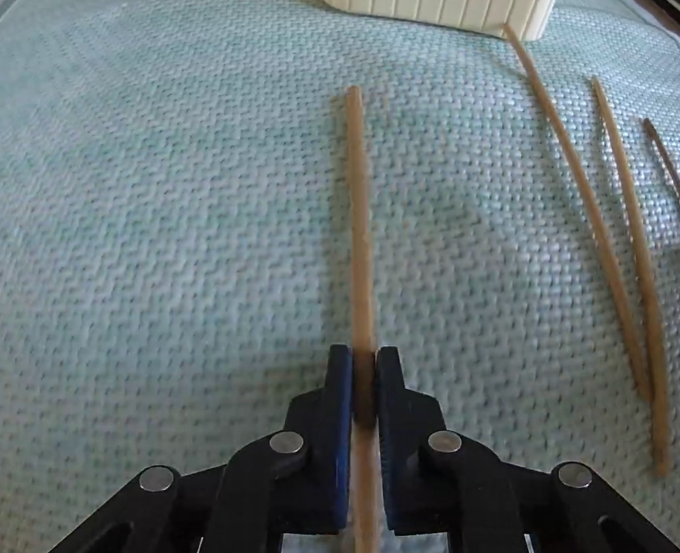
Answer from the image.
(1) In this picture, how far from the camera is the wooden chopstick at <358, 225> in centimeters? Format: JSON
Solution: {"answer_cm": 15.5}
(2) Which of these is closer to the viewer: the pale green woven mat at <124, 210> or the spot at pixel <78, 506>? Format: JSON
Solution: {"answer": "spot at pixel <78, 506>"}
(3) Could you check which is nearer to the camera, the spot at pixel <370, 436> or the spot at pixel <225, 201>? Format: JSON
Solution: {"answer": "spot at pixel <370, 436>"}
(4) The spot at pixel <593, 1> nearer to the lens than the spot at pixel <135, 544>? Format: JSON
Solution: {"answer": false}
